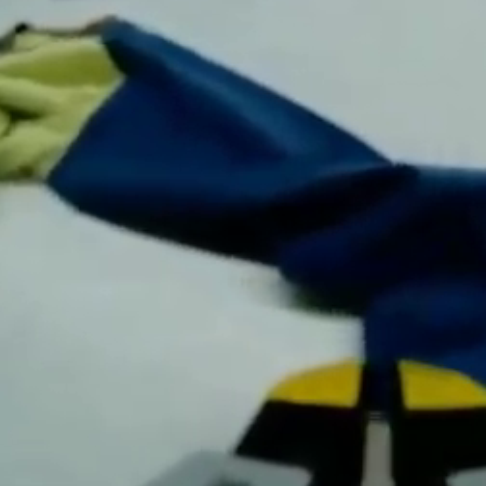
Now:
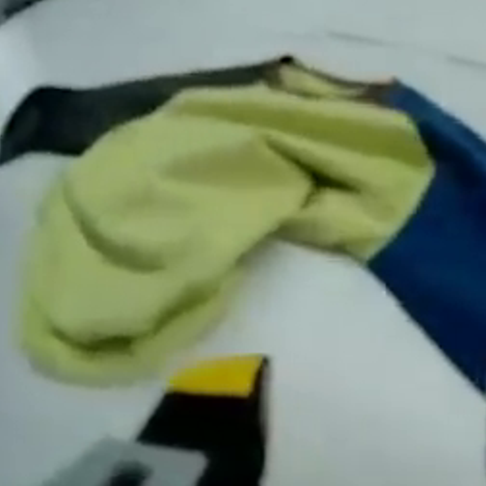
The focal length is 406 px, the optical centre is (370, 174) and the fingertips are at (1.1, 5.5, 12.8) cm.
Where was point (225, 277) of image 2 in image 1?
out of view
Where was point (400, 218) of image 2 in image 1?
[75, 129]
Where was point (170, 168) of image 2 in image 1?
out of view
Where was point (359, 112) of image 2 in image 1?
[60, 49]
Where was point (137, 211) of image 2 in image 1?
out of view
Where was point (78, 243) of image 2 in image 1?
out of view
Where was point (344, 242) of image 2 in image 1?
[27, 164]
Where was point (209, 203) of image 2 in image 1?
out of view
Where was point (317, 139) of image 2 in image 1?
[13, 79]
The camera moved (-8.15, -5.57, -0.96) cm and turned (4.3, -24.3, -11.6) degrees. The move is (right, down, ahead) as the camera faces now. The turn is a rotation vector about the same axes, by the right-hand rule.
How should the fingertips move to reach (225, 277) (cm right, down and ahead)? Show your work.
Same point in image 1: out of view, so can't triangulate
Estimated depth ≈ 21.2 cm
Right of the camera ≈ -8.1 cm
Down from the camera ≈ 5.8 cm
From the fingertips = (right, down, depth) - fingertips = (-8.1, 5.8, 21.2) - (1.1, 5.5, 12.8) = (-9.2, 0.3, 8.4) cm
If I closed now, would that point be between the fingertips? no
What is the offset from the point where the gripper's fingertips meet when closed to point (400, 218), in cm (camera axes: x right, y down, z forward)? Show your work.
Same point in image 1: (75, 129)
Lens distortion: too large to triangulate
Estimated depth ≈ 23.5 cm
Right of the camera = (x - centre x) · depth / focal length = (400 - 370) · 23.5 / 406 = 1.7 cm
Down from the camera = (y - centre y) · depth / focal length = (218 - 174) · 23.5 / 406 = 2.5 cm
From the fingertips = (right, down, depth) - fingertips = (1.7, 2.5, 23.5) - (1.1, 5.5, 12.8) = (0.6, -3.0, 10.7) cm
If I closed now, would that point be between the fingertips? no
